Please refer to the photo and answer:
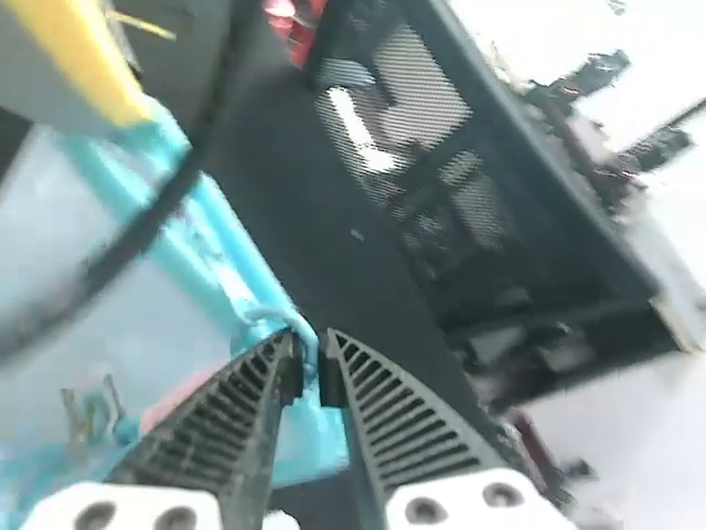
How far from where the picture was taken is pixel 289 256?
1.446 feet

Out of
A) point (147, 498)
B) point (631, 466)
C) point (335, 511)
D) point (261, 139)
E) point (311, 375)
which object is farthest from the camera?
point (631, 466)

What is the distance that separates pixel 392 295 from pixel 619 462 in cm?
133.2

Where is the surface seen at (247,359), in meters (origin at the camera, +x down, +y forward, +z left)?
(0.023, 0.116, 0.023)

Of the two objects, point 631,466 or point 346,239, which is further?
point 631,466

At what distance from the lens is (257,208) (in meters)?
0.445

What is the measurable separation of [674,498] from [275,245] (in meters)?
1.499

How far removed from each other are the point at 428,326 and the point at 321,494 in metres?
0.221

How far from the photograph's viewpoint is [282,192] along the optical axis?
1.567 ft

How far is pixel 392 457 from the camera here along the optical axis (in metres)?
0.087

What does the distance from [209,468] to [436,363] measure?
1.431ft

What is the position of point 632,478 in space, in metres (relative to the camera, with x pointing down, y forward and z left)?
(0.630, 1.440, -0.822)

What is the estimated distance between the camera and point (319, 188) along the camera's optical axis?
0.519 m

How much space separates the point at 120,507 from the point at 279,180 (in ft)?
1.402

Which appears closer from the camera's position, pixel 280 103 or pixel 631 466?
pixel 280 103

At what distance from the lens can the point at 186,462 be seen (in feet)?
0.275

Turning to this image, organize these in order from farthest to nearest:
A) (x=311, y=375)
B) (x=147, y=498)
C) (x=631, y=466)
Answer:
(x=631, y=466) → (x=311, y=375) → (x=147, y=498)

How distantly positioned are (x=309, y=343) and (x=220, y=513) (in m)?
0.061

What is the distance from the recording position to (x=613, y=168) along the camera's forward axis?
920 millimetres

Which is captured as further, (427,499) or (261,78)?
(261,78)

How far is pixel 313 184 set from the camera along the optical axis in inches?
20.25

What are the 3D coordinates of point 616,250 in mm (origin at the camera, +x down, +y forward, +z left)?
(-8, 404, -216)

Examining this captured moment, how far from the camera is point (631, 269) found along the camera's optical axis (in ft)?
1.331
